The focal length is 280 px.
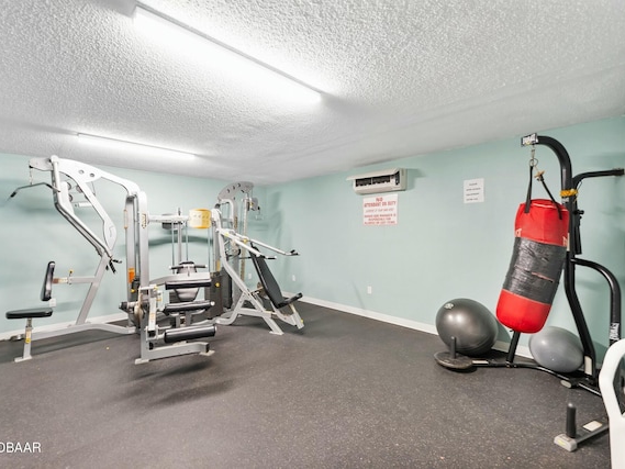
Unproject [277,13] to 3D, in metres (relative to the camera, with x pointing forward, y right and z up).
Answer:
(1.21, -0.15, 0.94)

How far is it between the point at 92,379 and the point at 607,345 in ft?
14.0

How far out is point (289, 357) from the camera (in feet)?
9.07

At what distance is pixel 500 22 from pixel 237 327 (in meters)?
3.68

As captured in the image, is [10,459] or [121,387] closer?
[10,459]

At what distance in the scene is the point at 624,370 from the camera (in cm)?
223

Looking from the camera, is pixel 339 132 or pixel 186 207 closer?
pixel 339 132

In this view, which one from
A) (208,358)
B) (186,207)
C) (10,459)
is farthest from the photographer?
(186,207)

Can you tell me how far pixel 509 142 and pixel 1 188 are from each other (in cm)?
554

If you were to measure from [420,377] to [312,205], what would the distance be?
3166mm

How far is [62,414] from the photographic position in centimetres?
185

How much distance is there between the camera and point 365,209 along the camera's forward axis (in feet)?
13.5

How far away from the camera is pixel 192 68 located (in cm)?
159

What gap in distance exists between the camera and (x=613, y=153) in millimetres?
2425

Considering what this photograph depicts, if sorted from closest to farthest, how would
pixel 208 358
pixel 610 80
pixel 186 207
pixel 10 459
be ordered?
1. pixel 10 459
2. pixel 610 80
3. pixel 208 358
4. pixel 186 207

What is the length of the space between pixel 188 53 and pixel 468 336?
300cm

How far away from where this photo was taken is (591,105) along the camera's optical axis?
2200 mm

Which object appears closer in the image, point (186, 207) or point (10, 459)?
point (10, 459)

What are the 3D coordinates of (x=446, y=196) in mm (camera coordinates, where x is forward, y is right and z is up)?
(3354, 1542, 446)

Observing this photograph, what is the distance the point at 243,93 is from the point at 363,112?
0.94 metres

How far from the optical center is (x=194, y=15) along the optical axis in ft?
3.96

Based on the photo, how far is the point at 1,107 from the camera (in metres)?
2.00

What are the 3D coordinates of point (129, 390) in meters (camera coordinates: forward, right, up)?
(2.16, -1.43, -1.21)
